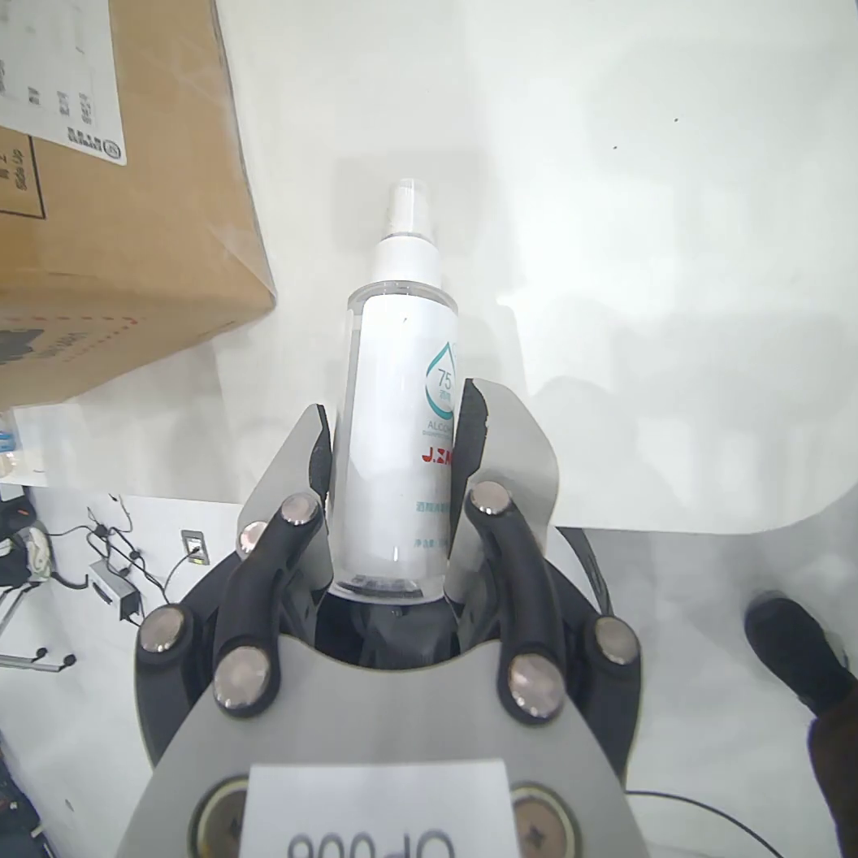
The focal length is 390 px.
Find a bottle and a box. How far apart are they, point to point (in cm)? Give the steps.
Bottle: at (392, 439), depth ≈ 10.8 cm
Box: at (49, 269), depth ≈ 11.7 cm
Difference across the image ≈ 12.1 cm
Depth difference = 11.7 − 10.8 = 0.9 cm
Total distance = √(difference across the image² + depth difference²) = √(12.1² + 0.9²) = 12.1 cm
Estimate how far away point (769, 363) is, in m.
0.120
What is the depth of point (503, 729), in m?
0.053
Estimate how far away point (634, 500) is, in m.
0.148
